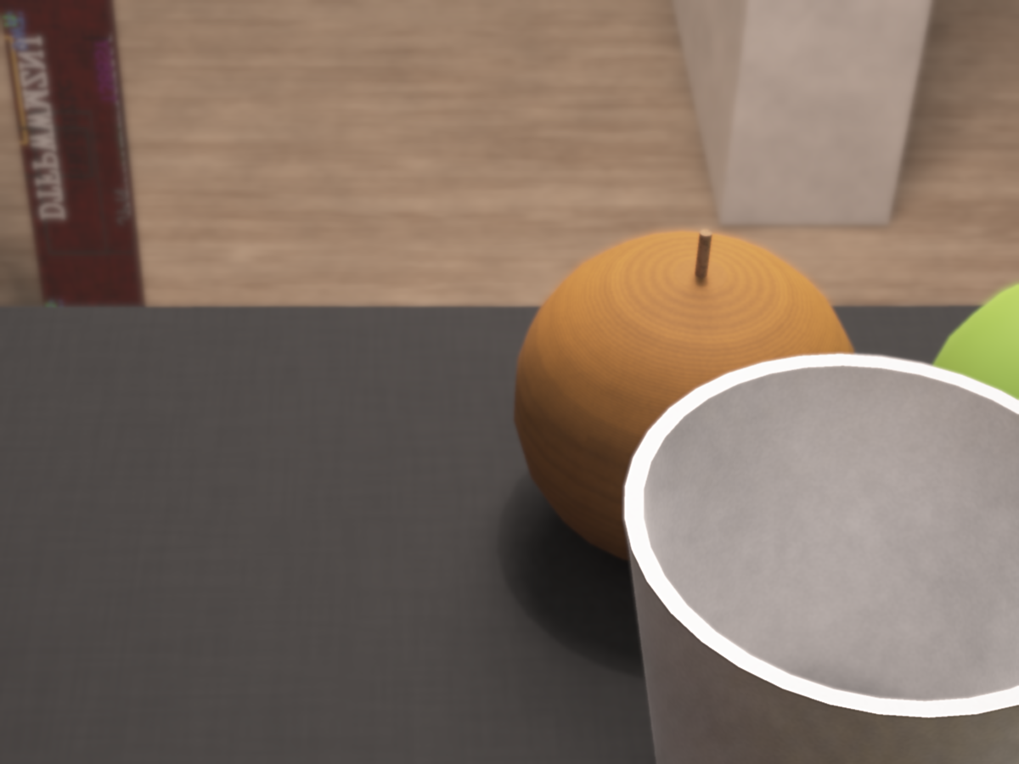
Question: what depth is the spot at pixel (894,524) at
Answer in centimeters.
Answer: 37.4

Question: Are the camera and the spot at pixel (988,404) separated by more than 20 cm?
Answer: Yes.

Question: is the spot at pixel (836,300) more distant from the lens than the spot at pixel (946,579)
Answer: Yes.

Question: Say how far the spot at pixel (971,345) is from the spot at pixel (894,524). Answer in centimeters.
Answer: 4.2

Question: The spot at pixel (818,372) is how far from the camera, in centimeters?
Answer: 35.9

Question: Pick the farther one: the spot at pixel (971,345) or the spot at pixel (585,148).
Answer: spot at pixel (585,148)

